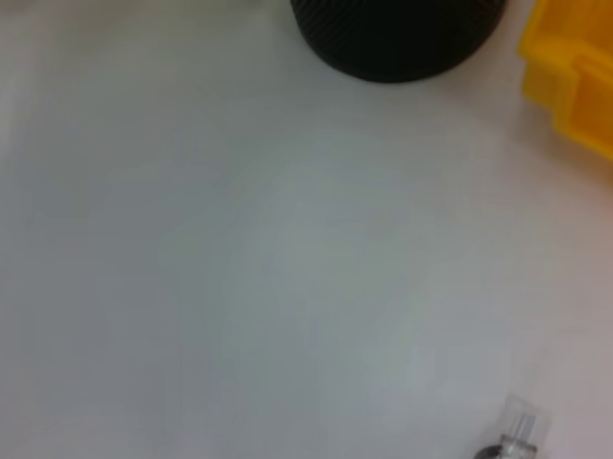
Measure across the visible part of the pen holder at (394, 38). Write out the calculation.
Actual span ≈ 6.2 cm
Edge pixels: (305, 41), (484, 41)
Apparent span = 484 − 305 = 179 px
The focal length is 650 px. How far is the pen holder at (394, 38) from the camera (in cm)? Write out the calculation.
Depth = focal length × actual span / apparent span = 650 × 6.2 / 179 = 22.5 cm
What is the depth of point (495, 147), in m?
0.223
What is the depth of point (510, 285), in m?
0.212
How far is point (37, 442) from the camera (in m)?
0.230
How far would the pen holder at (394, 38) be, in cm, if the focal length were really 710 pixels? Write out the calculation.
Depth = focal length × actual span / apparent span = 710 × 6.2 / 179 = 24.6 cm
